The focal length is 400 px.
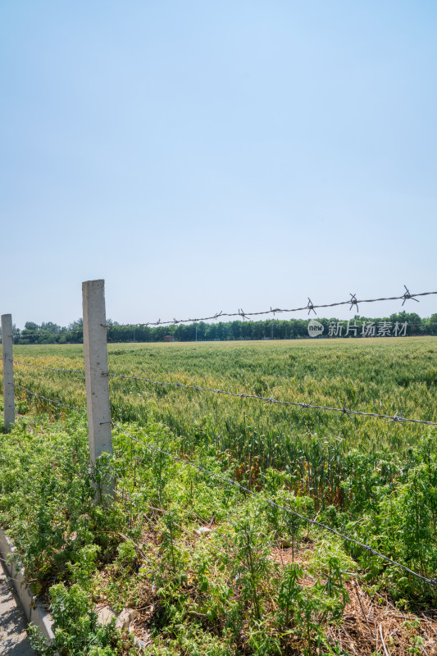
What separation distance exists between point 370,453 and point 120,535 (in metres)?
2.31

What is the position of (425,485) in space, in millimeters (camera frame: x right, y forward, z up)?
(1174, 2256, -897)

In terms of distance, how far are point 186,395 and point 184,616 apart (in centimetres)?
605

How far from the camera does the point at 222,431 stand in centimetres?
548

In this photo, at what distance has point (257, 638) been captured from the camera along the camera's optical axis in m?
2.10

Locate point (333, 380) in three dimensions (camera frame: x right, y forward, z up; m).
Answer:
(3.02, 10.45, -1.37)

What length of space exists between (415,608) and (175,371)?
1238cm

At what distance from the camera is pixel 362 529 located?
250 centimetres

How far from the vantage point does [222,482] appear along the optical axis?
3.86 metres

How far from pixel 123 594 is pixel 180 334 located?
241 ft

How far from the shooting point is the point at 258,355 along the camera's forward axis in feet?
72.5

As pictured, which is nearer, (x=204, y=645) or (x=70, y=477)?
(x=204, y=645)

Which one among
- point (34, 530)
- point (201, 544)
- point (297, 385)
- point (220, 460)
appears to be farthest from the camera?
point (297, 385)

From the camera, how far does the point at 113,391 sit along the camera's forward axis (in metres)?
10.1

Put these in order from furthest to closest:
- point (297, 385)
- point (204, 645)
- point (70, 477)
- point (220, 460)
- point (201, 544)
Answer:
point (297, 385) → point (220, 460) → point (70, 477) → point (201, 544) → point (204, 645)

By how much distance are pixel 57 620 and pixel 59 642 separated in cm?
11

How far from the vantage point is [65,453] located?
362cm

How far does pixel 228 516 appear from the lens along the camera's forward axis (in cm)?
247

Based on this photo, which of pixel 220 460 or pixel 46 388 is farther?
pixel 46 388

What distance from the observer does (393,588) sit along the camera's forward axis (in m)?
2.52

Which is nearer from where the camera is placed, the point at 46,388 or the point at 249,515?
the point at 249,515

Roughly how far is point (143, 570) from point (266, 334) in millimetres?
55243

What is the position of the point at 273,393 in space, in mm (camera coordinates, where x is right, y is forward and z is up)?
(1069, 7727, -1269)
